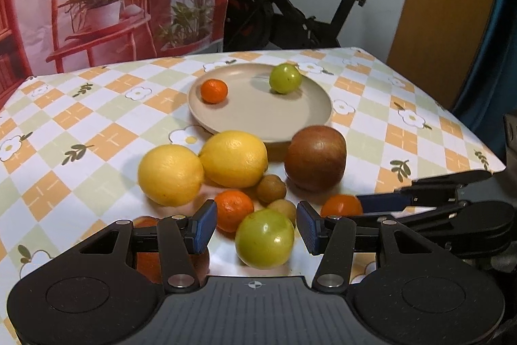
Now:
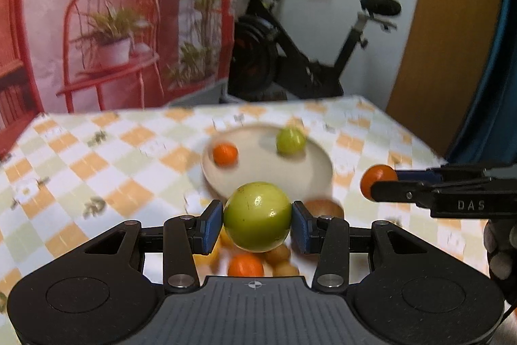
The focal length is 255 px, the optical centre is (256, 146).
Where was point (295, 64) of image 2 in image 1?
[291, 21]
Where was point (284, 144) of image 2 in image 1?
[278, 80]
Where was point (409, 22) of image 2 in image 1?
out of view
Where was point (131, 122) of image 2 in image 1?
[119, 72]
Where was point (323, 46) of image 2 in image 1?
[319, 4]
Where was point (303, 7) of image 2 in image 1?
out of view
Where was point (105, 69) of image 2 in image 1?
[95, 31]
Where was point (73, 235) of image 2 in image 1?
[50, 184]
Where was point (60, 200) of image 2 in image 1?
[41, 151]
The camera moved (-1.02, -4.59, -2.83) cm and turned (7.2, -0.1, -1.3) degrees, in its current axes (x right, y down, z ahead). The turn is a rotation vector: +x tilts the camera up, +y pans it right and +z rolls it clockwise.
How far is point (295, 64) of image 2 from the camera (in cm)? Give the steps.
Same point in image 1: (291, 21)
Lens distortion: too large to triangulate
Depth ≈ 131.6 cm
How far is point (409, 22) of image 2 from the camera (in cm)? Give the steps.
Same point in image 1: out of view, so can't triangulate
Depth ≈ 111.1 cm
